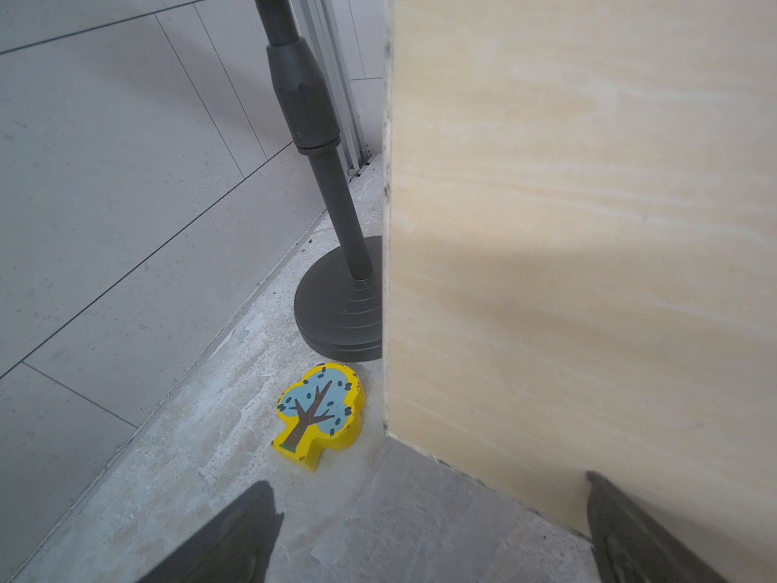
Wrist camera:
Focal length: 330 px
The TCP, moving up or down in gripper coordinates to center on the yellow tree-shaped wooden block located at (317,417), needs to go 6 centimetres down.
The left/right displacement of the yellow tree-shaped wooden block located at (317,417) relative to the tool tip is 7 centimetres to the left.
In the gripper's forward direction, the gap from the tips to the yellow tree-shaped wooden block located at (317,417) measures 9 centimetres.
